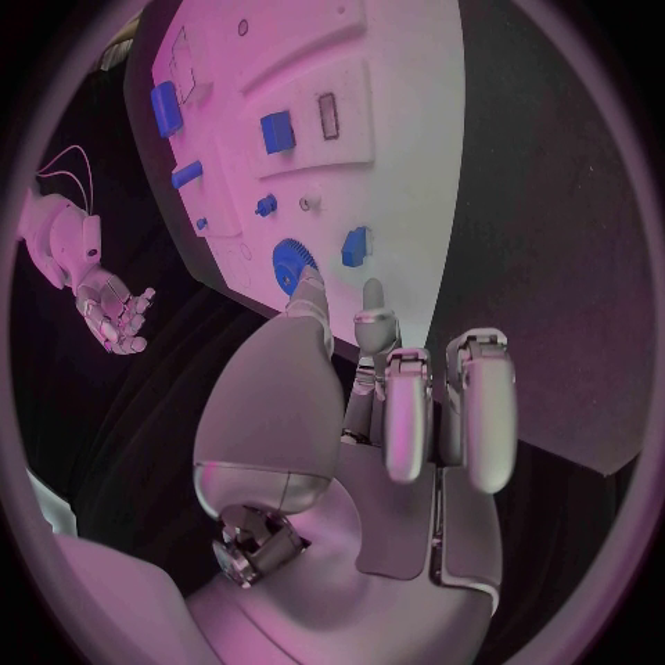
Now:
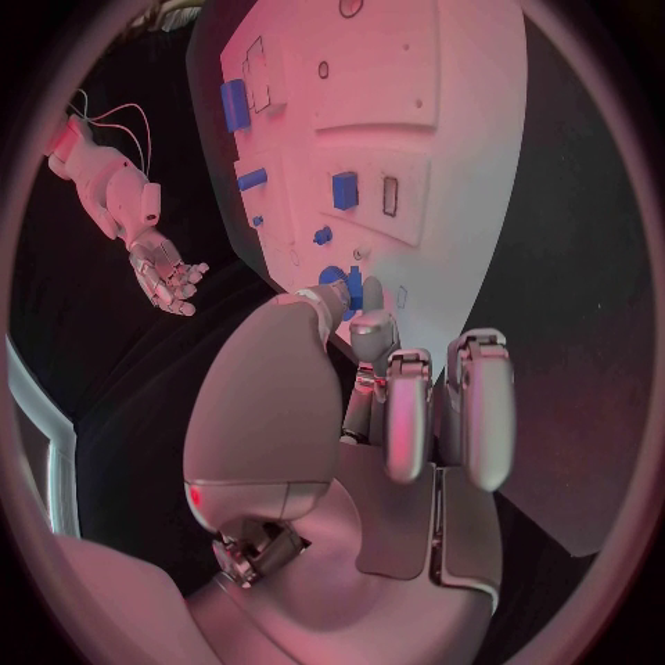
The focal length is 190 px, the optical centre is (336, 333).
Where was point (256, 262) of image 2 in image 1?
[214, 278]
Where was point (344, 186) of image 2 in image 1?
[275, 127]
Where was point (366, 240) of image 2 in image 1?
[313, 187]
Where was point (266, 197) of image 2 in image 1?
[206, 192]
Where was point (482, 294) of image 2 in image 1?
[462, 193]
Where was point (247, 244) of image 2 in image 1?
[201, 262]
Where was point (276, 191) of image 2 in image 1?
[214, 181]
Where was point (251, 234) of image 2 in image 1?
[201, 247]
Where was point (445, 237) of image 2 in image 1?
[402, 137]
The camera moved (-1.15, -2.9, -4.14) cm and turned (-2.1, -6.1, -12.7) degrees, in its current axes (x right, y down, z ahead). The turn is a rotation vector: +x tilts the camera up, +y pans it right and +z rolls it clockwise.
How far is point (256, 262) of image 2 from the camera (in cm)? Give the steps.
Same point in image 1: (214, 278)
Lens distortion: too large to triangulate
Depth ~ 44.3 cm
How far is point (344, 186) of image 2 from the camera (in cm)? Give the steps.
Same point in image 1: (275, 127)
Lens distortion: too large to triangulate
Depth ~ 13.3 cm
